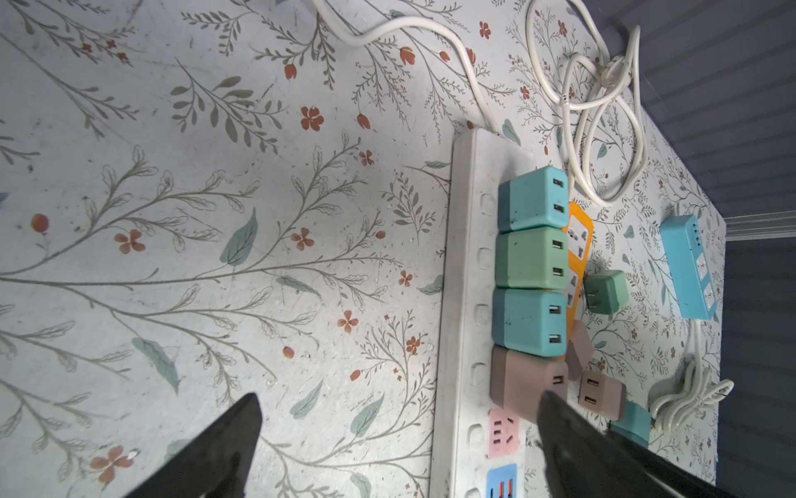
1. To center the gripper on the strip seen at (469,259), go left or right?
right
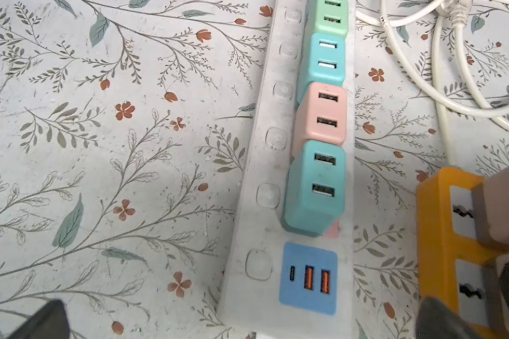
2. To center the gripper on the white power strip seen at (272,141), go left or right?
right
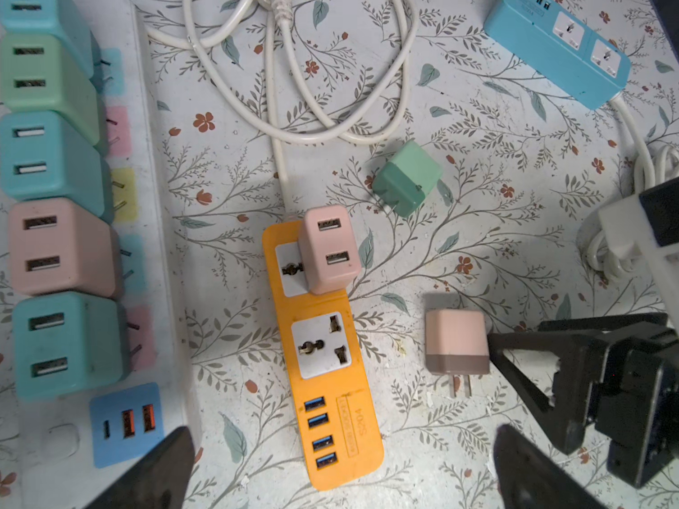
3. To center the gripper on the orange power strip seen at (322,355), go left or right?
left
